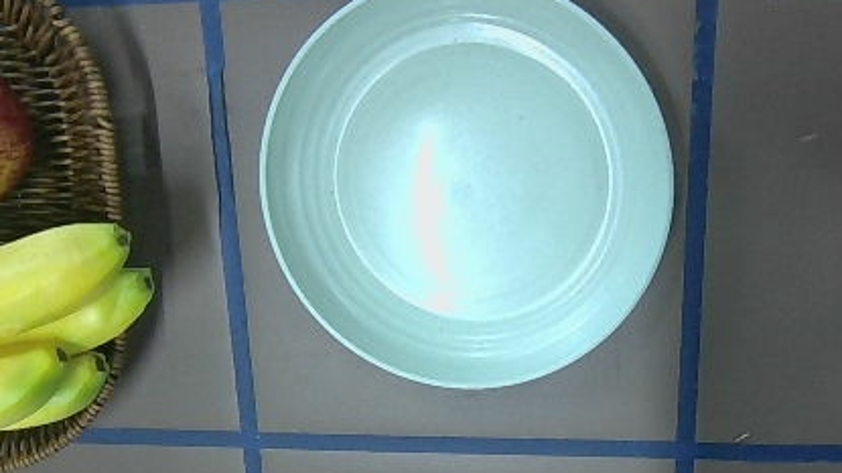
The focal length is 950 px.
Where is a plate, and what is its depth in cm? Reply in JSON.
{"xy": [469, 173], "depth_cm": 46.7}
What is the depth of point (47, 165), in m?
0.480
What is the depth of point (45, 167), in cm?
48.1
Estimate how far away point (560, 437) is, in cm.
51.1
